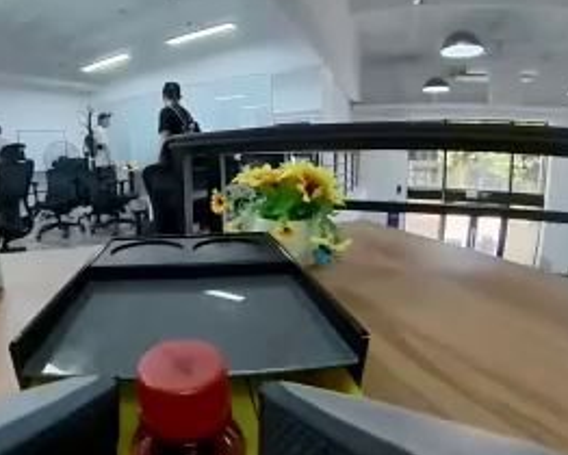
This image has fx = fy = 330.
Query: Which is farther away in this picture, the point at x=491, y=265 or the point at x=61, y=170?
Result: The point at x=61, y=170
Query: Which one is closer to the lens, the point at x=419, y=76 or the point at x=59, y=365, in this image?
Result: The point at x=59, y=365
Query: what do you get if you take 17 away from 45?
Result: 28
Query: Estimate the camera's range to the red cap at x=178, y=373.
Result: 0.09 m
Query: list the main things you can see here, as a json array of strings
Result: ["red-capped bottle", "black tray", "yellow flowers", "wooden table", "black railing", "office chairs", "people", "ceiling lights", "windows"]
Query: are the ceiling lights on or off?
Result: they're on
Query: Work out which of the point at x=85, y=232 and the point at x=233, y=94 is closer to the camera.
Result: The point at x=85, y=232
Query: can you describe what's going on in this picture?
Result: a gripper is positioned around a bottle with a red lid, with a black tray and some yellow flowers on a wooden surface beyond it. in the background there's a bright office-like room with black chairs, a couple of people standing, and large windows on the right.
